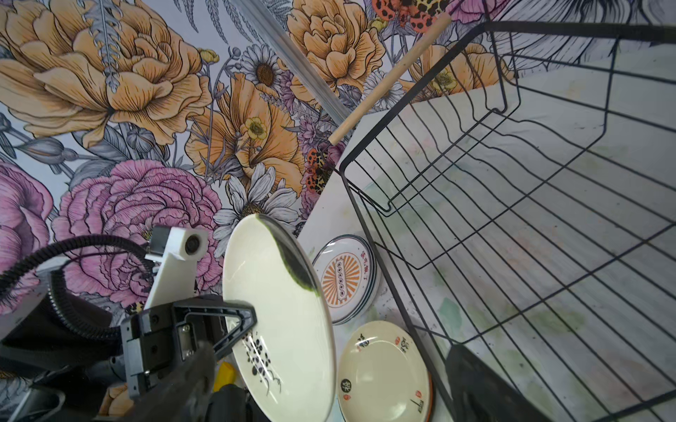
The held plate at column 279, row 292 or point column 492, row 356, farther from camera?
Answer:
point column 492, row 356
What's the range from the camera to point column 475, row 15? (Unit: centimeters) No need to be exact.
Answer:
41
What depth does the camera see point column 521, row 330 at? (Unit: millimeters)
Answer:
291
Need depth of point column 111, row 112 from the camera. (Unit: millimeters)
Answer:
503
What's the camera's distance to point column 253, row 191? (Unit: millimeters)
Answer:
707
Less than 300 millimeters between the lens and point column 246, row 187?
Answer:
No
